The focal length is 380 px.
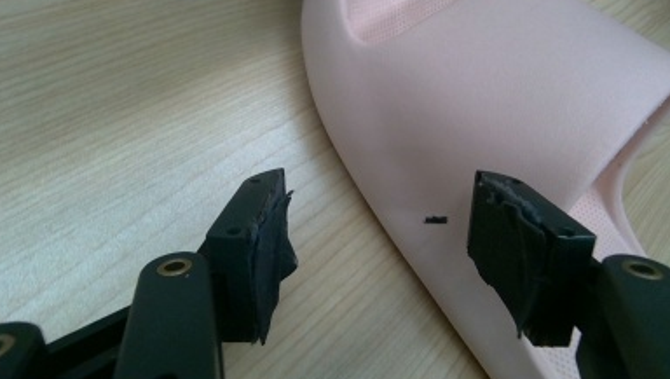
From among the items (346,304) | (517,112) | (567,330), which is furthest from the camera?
(346,304)

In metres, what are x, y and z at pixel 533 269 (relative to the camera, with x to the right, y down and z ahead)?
(0.040, 0.016, 0.075)

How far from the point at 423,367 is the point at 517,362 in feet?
0.124

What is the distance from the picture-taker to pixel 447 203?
0.363 feet

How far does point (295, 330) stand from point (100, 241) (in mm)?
71

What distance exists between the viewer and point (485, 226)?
9.2 centimetres

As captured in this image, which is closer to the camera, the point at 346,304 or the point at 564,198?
the point at 564,198

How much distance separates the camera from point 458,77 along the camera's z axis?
0.121 meters

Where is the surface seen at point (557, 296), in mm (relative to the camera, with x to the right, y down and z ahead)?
(44, 21, 73)

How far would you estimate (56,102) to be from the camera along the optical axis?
5.14 inches

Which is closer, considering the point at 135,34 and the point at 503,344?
the point at 503,344

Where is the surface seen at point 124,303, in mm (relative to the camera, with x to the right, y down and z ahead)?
(-66, 36, 119)

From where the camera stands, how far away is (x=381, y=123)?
0.440 feet

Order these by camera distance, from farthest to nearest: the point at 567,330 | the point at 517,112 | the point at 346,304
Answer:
the point at 346,304 > the point at 517,112 > the point at 567,330

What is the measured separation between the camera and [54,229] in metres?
0.119

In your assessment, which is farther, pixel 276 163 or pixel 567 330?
pixel 276 163

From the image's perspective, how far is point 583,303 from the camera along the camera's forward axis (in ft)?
0.236

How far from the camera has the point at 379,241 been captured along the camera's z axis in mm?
153

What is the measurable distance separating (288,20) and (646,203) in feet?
0.730

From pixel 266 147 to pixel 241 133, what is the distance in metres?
0.011

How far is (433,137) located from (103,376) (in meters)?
0.105

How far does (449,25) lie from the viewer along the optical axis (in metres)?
0.129

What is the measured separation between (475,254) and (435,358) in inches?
2.73
